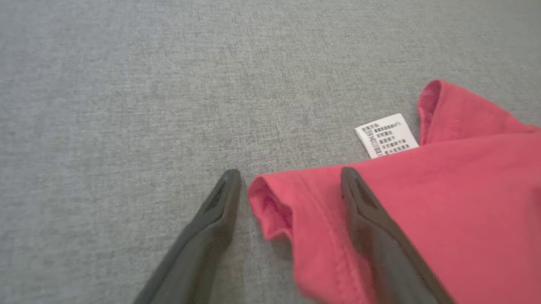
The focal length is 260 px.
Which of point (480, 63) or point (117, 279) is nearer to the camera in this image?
point (117, 279)

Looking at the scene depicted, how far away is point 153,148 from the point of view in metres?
0.10

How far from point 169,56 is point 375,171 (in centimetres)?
11.1

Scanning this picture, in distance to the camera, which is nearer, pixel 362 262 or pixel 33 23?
pixel 362 262

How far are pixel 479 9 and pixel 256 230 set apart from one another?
0.863 feet

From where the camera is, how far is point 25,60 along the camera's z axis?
11.8 cm

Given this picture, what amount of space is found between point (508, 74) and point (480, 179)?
0.359 ft

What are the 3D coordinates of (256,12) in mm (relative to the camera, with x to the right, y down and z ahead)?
(-8, -83, 154)

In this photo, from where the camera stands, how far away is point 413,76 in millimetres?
144

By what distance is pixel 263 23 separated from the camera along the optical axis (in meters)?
0.15

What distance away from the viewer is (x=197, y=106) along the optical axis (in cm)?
11.6

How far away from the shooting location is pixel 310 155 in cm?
11.2

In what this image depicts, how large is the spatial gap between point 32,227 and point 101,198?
2.2 centimetres

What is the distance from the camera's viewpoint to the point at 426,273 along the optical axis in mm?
60

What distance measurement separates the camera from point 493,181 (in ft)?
0.34

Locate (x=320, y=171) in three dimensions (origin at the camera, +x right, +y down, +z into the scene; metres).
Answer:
(0.020, 0.008, 0.104)

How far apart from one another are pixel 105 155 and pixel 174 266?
0.06 m

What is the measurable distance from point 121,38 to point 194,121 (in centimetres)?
6.2

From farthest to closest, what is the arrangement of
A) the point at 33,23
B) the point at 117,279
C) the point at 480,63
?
the point at 480,63, the point at 33,23, the point at 117,279

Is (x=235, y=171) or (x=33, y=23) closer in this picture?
(x=235, y=171)

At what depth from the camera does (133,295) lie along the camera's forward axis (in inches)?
3.26

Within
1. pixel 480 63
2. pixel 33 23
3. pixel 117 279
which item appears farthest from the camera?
pixel 480 63

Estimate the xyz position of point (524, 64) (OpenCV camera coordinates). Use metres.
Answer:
(0.187, -0.065, 0.170)
